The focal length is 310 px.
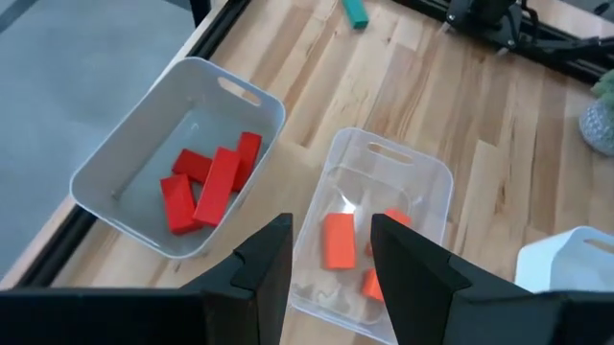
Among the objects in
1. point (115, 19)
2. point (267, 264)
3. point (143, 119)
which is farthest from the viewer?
point (115, 19)

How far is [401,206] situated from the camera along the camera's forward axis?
40.3 cm

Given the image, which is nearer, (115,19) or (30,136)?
(30,136)

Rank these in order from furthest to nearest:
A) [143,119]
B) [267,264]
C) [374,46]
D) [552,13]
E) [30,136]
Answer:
1. [30,136]
2. [552,13]
3. [374,46]
4. [143,119]
5. [267,264]

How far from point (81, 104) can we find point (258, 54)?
3.724 feet

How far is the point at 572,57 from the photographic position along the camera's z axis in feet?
1.676

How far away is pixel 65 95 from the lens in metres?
1.224

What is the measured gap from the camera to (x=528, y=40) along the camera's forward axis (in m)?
0.513

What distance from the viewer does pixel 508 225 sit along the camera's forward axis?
0.415 m

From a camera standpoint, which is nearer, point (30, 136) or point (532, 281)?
point (532, 281)

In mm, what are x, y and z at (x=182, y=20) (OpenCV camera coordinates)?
(-583, -714, 1420)

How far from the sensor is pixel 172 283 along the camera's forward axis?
0.335m

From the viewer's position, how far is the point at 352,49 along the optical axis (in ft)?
1.583

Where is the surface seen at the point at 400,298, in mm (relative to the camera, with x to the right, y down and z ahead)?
(24, 33, 82)

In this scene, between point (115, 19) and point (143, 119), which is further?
point (115, 19)

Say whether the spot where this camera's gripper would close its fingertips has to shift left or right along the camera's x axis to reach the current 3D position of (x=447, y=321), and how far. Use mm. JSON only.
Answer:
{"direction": "right", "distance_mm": 18}

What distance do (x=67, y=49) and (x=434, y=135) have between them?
5.065 ft

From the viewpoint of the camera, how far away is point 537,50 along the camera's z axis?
512mm

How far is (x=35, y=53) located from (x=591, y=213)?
6.007 ft

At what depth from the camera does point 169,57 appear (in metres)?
1.343

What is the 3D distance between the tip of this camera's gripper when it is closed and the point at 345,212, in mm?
284

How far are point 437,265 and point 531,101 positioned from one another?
1.837 ft

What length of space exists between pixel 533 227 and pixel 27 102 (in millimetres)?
1642

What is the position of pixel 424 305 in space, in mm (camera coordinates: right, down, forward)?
(26, 30, 71)

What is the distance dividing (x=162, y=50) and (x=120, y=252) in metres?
1.272

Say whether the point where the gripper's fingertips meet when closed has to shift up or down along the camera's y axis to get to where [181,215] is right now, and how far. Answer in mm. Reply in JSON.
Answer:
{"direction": "down", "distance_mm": 24}

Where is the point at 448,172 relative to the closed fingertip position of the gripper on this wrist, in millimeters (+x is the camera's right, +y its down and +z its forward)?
(141, -22, 226)
